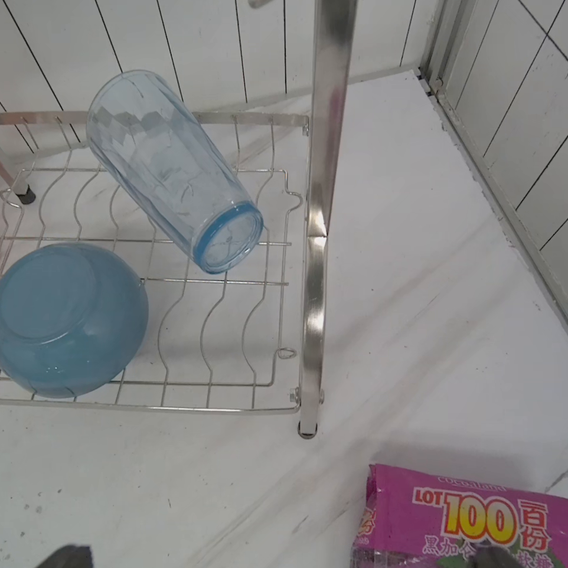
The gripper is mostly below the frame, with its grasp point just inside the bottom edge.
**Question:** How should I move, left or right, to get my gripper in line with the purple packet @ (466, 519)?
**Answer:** right

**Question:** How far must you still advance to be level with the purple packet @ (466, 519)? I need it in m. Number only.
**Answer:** 0.111

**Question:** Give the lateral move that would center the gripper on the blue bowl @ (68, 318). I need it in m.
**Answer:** left by 0.148

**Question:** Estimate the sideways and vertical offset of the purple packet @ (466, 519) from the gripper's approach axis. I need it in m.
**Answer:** right by 0.110 / down by 0.113

